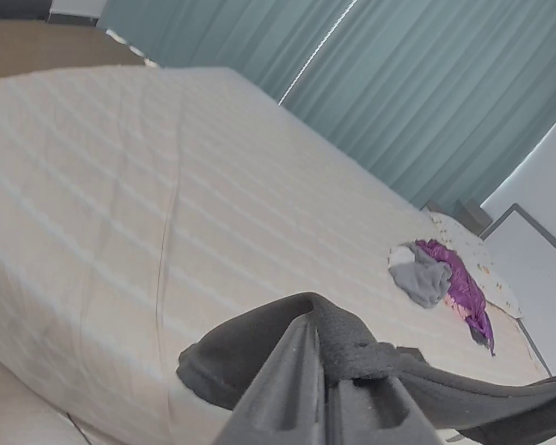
Which is nearest the camera out of the spot at pixel (380, 130) and the spot at pixel (74, 96)? Use a full sentence.

Looking at the spot at pixel (380, 130) and the spot at pixel (74, 96), the camera sits closer to the spot at pixel (74, 96).

Looking at this photo, what's the depth of the spot at pixel (504, 103)? (in meters) Use a full sentence.

The distance between the lens and the spot at pixel (504, 103) is 1.42 m.

Distance of the spot at pixel (538, 217) from the lens? (in meters) Use a full sentence.

By my estimate, the spot at pixel (538, 217) is 1.28 m from the camera.

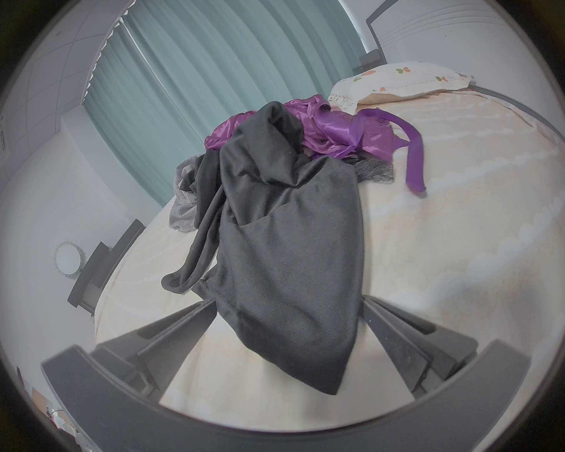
Which is nearest the camera out of the spot at pixel (310, 105) and the spot at pixel (245, 98)? Use a full sentence.

Looking at the spot at pixel (310, 105) and the spot at pixel (245, 98), the camera sits closer to the spot at pixel (310, 105).

Looking at this photo, what's the depth of the spot at pixel (204, 189)? (in meters) Use a full sentence.

The distance between the lens and the spot at pixel (204, 189) is 0.20 m.

Distance of the spot at pixel (147, 171) from the lens? (in meters) Use a full sentence.

By my estimate, the spot at pixel (147, 171) is 1.71 m from the camera.

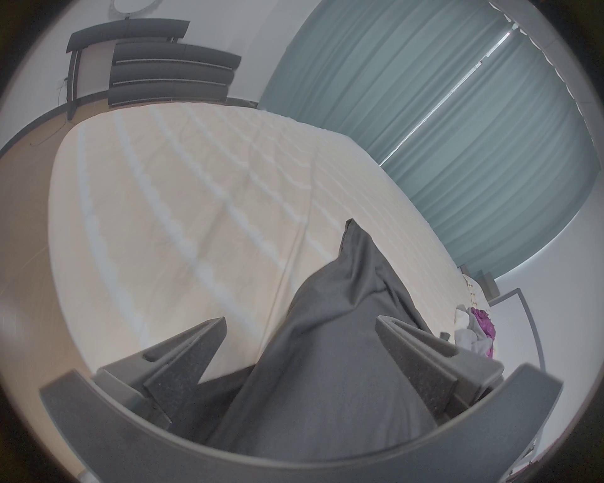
Which is nearest the camera out of the spot at pixel (352, 284) and the spot at pixel (292, 135)? Use a full sentence.

Looking at the spot at pixel (352, 284) and the spot at pixel (292, 135), the camera sits closer to the spot at pixel (352, 284).

Looking at this photo, what's the depth of the spot at pixel (384, 109)? (in meters) Use a full sentence.

The distance between the lens and the spot at pixel (384, 109) is 1.05 m.

Distance of the spot at pixel (315, 137) from the lens? (in meters) Use a full sentence.

By my estimate, the spot at pixel (315, 137) is 0.58 m from the camera.

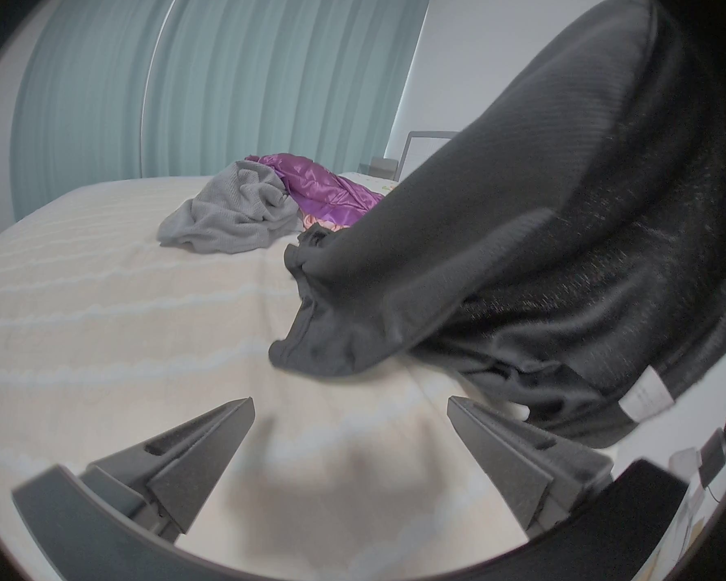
Which is nearest the camera out of the spot at pixel (428, 351) and the spot at pixel (399, 171)? Use a full sentence.

Looking at the spot at pixel (428, 351) and the spot at pixel (399, 171), the camera sits closer to the spot at pixel (428, 351).

Looking at this photo, what's the depth of the spot at pixel (385, 146)? (in meters) Use a full sentence.

The distance between the lens and the spot at pixel (385, 146) is 1.45 m.

Distance of the spot at pixel (374, 455) from the lens? (in meters) Use a full sentence.

By my estimate, the spot at pixel (374, 455) is 0.11 m from the camera.

